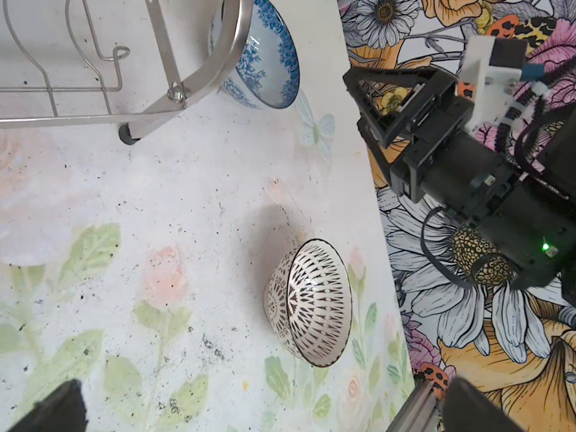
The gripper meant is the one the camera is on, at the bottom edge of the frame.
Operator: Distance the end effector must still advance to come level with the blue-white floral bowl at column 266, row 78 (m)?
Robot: approx. 0.371 meters
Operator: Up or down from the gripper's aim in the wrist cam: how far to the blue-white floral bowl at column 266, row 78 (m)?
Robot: up by 0.010 meters
